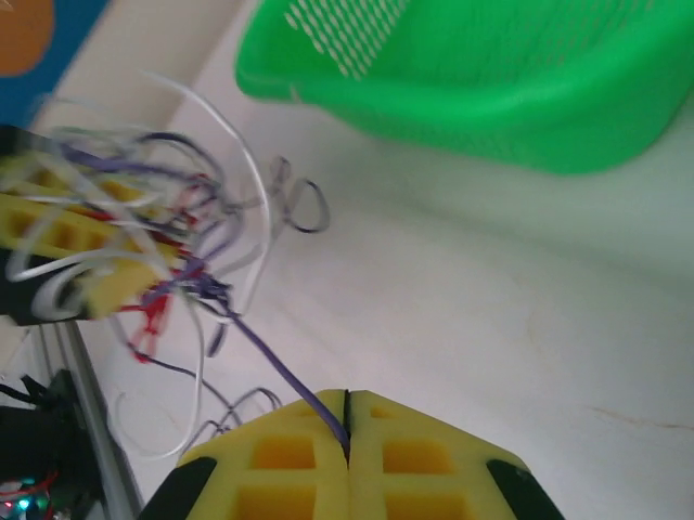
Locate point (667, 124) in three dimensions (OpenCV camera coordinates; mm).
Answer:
(141, -59, 184)

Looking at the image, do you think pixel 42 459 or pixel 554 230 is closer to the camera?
pixel 554 230

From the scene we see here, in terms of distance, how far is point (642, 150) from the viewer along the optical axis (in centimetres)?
18.3

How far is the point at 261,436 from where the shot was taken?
0.235ft

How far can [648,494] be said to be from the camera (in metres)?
0.142

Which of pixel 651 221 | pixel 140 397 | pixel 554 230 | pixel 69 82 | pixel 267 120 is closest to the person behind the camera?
pixel 651 221

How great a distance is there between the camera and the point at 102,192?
0.157 m

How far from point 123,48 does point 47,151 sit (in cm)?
55.5

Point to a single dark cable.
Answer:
(277,363)

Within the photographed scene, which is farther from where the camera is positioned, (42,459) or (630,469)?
(42,459)

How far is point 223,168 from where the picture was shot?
17.51 inches

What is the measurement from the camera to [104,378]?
16.73 inches

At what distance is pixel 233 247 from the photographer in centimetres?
37.0

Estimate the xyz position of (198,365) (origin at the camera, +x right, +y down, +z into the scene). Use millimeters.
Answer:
(-111, 80, 323)

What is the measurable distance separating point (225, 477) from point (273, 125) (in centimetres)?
39.3

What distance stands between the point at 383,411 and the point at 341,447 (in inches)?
0.61

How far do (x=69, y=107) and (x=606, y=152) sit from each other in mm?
658

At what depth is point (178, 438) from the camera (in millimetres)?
314
